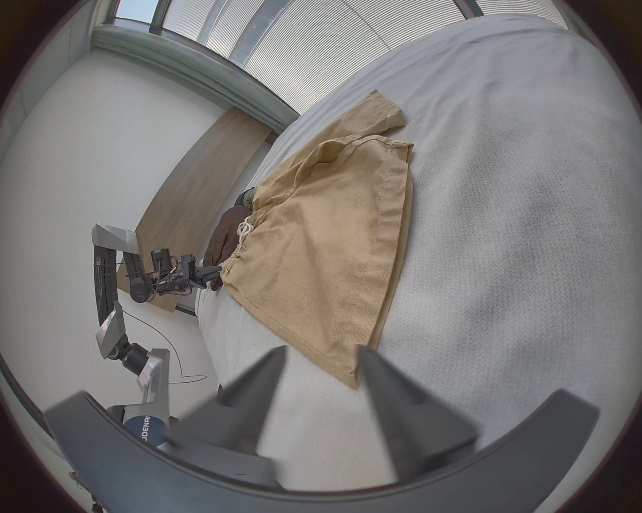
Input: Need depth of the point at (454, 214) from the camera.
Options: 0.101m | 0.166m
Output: 0.101m
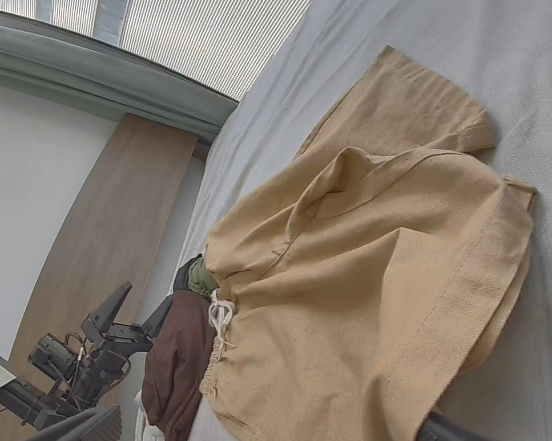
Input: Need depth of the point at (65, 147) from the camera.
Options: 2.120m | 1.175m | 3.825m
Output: 1.175m
